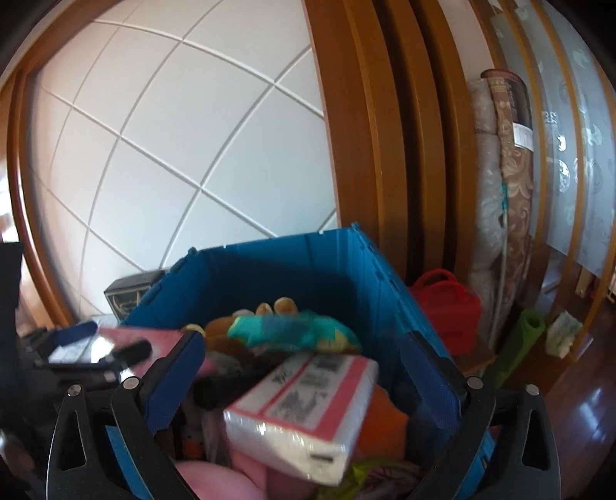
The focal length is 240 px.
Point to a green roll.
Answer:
(516,346)

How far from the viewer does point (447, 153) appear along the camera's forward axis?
1.895 ft

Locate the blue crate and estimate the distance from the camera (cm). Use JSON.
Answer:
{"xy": [293, 269], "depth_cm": 54.4}

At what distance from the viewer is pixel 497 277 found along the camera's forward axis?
27.96 inches

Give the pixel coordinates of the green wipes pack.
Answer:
(293, 335)

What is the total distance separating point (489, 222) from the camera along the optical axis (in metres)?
0.630

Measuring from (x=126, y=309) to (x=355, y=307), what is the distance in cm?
81.5

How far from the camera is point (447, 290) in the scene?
63.9 cm

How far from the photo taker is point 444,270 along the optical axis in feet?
2.103

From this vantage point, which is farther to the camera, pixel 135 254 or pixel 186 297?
pixel 135 254

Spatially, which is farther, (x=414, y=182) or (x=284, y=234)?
(x=284, y=234)

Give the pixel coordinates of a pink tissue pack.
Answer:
(304, 408)

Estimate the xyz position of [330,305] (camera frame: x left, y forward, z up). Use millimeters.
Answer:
(-69, 571, -109)

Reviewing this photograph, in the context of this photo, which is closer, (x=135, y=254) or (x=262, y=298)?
(x=262, y=298)

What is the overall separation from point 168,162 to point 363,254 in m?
0.686

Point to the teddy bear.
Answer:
[223,331]

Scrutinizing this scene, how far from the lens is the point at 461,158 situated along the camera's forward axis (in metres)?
0.556

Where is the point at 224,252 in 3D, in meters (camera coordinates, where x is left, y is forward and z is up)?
(0.182, 0.535, 0.021)

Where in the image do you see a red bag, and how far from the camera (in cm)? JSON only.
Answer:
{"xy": [447, 312], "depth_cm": 57.8}

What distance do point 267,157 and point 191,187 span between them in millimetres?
268

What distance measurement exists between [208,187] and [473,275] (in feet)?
3.272

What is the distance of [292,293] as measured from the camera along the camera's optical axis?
0.563 meters

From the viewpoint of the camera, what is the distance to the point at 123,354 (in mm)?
116
